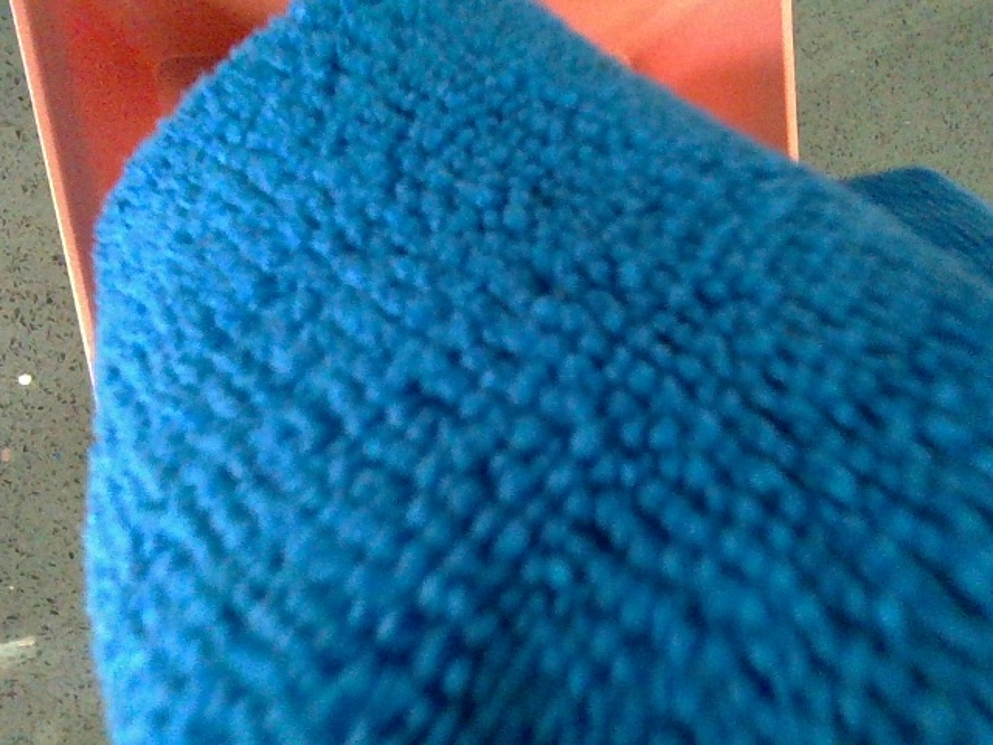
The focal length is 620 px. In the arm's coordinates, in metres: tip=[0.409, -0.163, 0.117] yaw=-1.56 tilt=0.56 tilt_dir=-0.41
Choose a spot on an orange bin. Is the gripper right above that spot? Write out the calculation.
Orange bin: at (95, 107)
Where the gripper would land: (405, 416)
Gap right in the image ≈ -0.109 m
Gap up in the image ≈ 0.104 m
Image right, in the arm's axes = (cos(yaw), sin(yaw)) = (cos(-1.56), sin(-1.56)) = (0.011, -1.000)
Image up, in the arm's axes = (-sin(yaw), cos(yaw)) = (1.000, 0.011)
Move = gap right × image right + gap up × image up = -0.109 × (0.011, -1.000) + 0.104 × (1.000, 0.011) = (0.103, 0.110) m
Target = tip + move = (0.409, -0.163) + (0.103, 0.110) = (0.512, -0.053) m
Distance to move = √(0.103² + 0.110²) = 0.151 m
Lined up (within 0.02 m)? 0.151 ≥ 0.02, so no
